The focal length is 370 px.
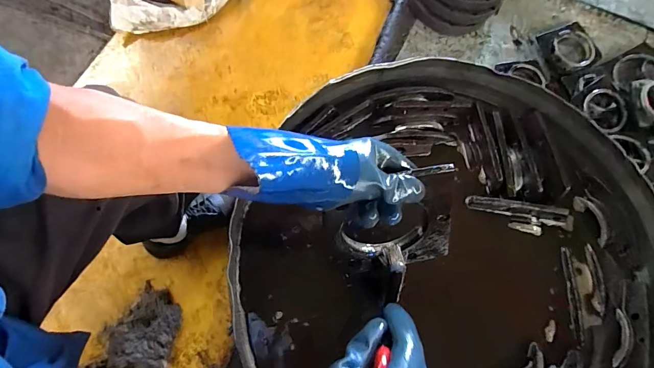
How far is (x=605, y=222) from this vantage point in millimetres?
556

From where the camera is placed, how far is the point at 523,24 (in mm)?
1106

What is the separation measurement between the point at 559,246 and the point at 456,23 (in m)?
0.761

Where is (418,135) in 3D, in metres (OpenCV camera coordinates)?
(0.141, -0.076, 0.574)

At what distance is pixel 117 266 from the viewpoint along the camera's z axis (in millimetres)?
867

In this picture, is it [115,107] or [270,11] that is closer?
[115,107]

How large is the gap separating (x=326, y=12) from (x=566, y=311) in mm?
1009

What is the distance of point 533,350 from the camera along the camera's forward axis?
0.483m

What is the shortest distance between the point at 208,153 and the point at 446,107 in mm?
394

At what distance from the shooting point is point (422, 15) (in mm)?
1086

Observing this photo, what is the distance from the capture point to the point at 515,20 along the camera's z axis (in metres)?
1.107

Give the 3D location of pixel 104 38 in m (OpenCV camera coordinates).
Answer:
(-0.628, -0.413, 1.048)

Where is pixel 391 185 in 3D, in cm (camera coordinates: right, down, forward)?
(6.4, 0.1, 37.0)

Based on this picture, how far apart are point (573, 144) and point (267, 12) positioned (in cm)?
92.8

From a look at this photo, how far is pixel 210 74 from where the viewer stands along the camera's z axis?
102.8cm

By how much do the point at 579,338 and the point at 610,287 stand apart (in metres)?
0.104

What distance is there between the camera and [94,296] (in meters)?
0.815

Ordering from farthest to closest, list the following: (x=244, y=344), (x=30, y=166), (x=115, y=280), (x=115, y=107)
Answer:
(x=115, y=280)
(x=244, y=344)
(x=115, y=107)
(x=30, y=166)

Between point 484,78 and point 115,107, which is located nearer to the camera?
point 115,107

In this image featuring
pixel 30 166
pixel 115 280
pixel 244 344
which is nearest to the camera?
pixel 30 166

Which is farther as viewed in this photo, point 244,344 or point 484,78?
point 484,78

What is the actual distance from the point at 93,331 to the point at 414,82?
2.653 ft

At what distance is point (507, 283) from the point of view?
507 millimetres
